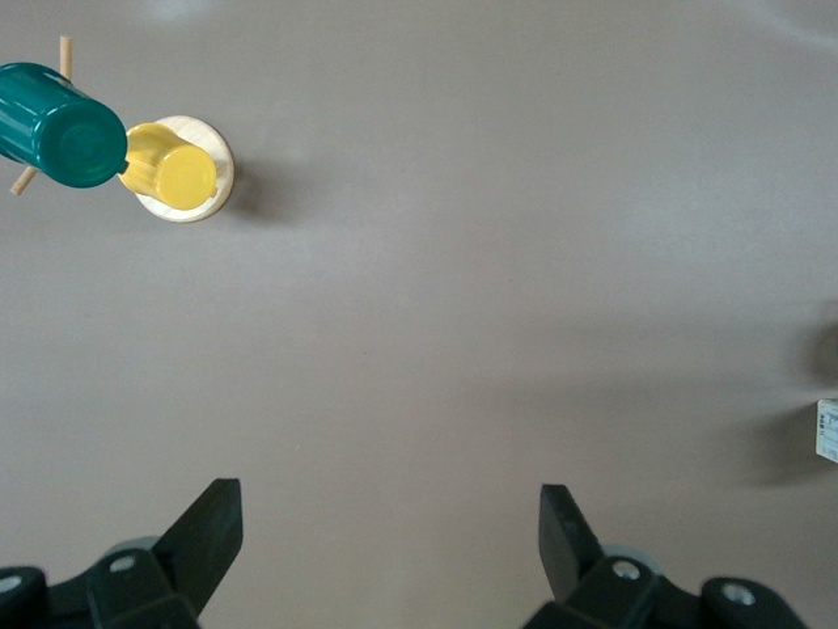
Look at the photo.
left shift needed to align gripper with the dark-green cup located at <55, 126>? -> yep
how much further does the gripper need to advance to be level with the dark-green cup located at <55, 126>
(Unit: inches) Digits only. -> 8
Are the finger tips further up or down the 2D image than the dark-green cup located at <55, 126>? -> down
